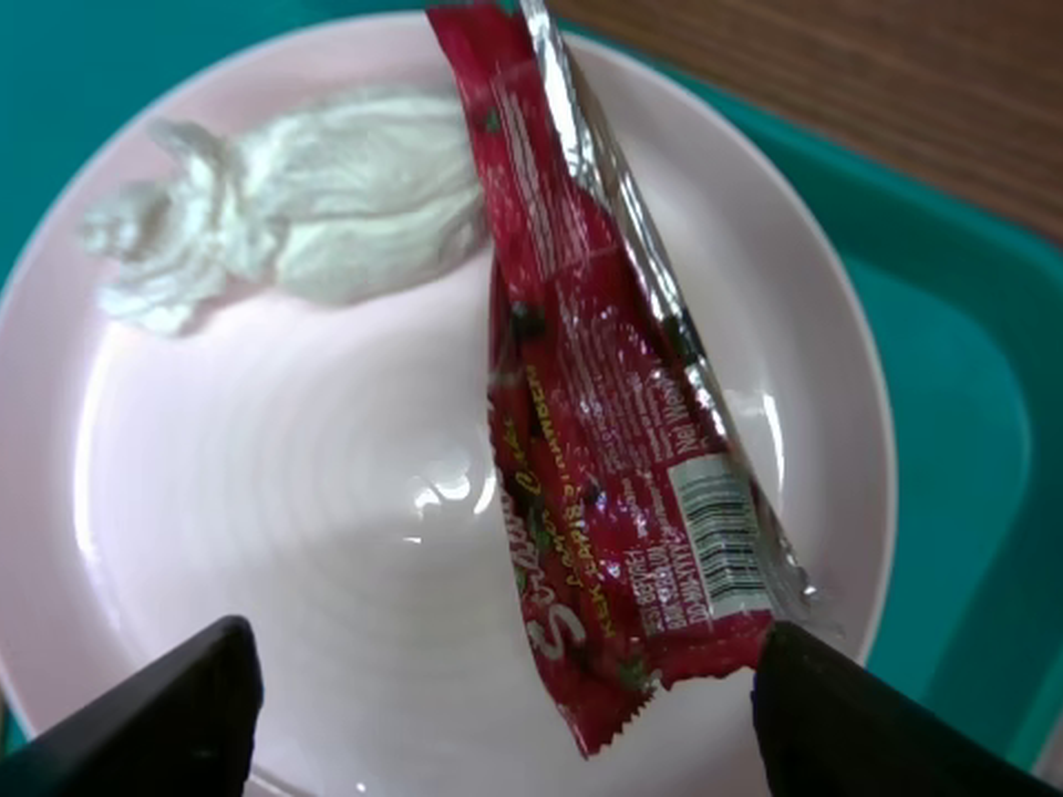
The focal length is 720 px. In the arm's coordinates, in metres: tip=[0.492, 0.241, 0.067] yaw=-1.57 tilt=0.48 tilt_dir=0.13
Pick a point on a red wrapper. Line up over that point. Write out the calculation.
Red wrapper: at (587, 488)
Spot straight below the gripper: (520, 585)
Error right in the picture ≈ 0.013 m
Error up in the picture ≈ 0.019 m
Picture right, in the arm's axes = (cos(yaw), sin(yaw)) = (cos(-1.57), sin(-1.57)) = (0.001, -1.000)
Picture up, in the arm's axes = (-sin(yaw), cos(yaw)) = (1.000, 0.001)
Move = error right * picture right + error up * picture up = 0.013 * (0.001, -1.000) + 0.019 * (1.000, 0.001) = (0.019, -0.013) m
New position = tip + move = (0.492, 0.241) + (0.019, -0.013) = (0.511, 0.228) m
Length of the move = sqrt(0.019^2 + (-0.013)^2) = 0.023 m
Lined up before moving (within 0.02 m)? 0.023 >= 0.02, so no
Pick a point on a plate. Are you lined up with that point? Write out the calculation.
Plate: at (246, 578)
Spot straight below the gripper: (520, 585)
Error right in the picture ≈ -0.062 m
Error up in the picture ≈ -0.004 m
Picture right, in the arm's axes = (cos(yaw), sin(yaw)) = (cos(-1.57), sin(-1.57)) = (0.001, -1.000)
Picture up, in the arm's axes = (-sin(yaw), cos(yaw)) = (1.000, 0.001)
Move = error right * picture right + error up * picture up = -0.062 * (0.001, -1.000) + (-0.004) * (1.000, 0.001) = (-0.004, 0.062) m
New position = tip + move = (0.492, 0.241) + (-0.004, 0.062) = (0.488, 0.303) m
Length of the move = sqrt((-0.004)^2 + 0.062^2) = 0.062 m
Lined up (within 0.02 m)? 0.062 >= 0.02, so no
